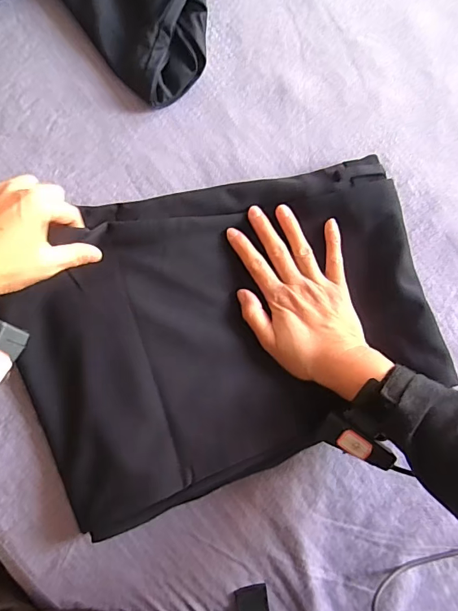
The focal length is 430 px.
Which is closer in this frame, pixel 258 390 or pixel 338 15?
pixel 258 390

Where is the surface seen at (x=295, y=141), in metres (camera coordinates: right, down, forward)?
(0.067, -0.167, 0.449)

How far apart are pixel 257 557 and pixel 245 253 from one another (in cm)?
29.7

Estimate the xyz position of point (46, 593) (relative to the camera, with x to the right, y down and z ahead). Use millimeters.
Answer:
(-177, 279, 400)

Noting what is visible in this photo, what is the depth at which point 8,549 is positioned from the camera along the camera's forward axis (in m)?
0.396

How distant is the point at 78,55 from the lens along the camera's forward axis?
42.8 cm

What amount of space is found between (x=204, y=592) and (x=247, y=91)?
502 millimetres

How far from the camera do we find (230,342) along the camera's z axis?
1.329 feet

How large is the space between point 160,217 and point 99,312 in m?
0.106

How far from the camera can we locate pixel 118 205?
0.412 m

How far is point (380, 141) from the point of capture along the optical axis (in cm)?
45.7

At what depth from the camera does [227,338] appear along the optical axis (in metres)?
0.406

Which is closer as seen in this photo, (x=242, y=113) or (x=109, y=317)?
(x=109, y=317)

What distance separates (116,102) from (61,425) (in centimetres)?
31.4

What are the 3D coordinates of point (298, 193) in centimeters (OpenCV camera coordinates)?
(6.6, -10.6, 41.6)

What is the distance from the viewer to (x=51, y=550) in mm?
399

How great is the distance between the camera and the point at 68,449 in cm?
38.1

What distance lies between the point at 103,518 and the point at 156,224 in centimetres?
27.0

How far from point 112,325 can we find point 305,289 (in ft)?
0.595

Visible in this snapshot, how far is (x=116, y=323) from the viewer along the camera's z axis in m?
0.391

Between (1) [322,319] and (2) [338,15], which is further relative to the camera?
(2) [338,15]
